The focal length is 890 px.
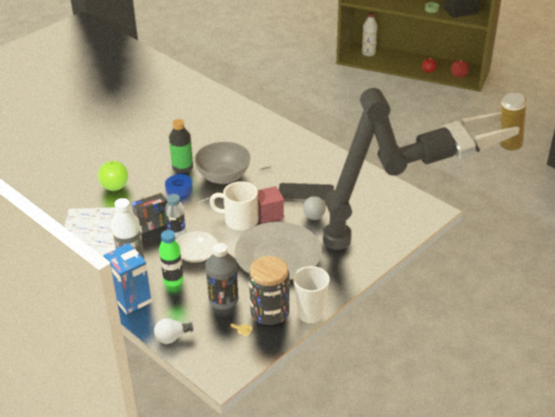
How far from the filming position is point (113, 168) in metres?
2.27

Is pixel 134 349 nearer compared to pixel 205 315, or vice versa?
pixel 205 315

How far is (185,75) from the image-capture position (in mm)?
2749

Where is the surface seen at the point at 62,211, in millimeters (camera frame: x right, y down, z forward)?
(-540, 8, 2250)

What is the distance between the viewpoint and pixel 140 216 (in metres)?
2.15

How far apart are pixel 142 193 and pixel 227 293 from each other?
18.84 inches

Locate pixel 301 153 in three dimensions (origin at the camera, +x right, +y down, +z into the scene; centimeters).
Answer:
(6.5, -14.9, 242.8)

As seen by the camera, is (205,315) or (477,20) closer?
(205,315)

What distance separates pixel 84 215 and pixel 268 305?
1.917 ft

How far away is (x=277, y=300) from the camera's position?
1893mm

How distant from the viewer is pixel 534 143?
3572 mm

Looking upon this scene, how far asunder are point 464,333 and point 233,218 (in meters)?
1.00

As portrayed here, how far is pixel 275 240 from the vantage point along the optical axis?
215.1 cm

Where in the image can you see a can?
(513, 119)

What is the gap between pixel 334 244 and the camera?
2.11 meters

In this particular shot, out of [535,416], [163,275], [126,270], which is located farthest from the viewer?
[535,416]

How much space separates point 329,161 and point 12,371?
0.98m

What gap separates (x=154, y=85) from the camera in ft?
8.87

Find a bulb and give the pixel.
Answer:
(171,330)
